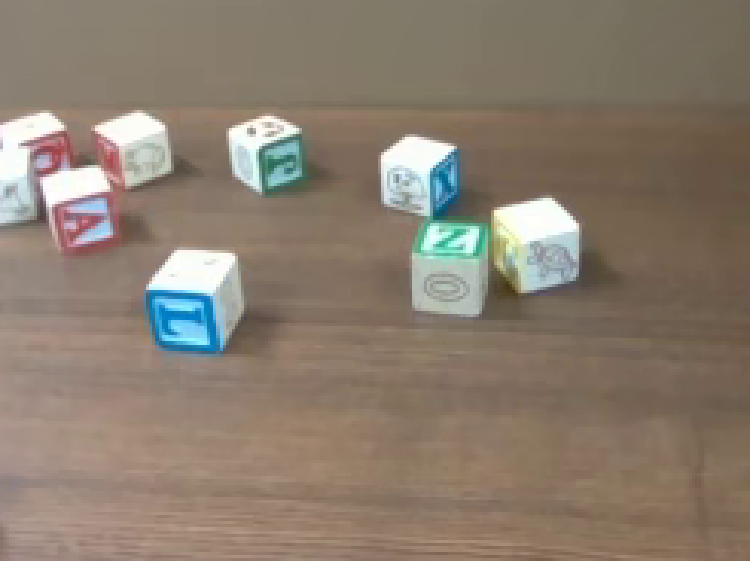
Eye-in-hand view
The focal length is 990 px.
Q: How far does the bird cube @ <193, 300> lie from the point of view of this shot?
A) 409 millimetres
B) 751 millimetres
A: A)
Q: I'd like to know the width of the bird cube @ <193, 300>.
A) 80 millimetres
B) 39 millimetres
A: B)
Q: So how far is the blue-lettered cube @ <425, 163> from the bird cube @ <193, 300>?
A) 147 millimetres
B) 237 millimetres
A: A)
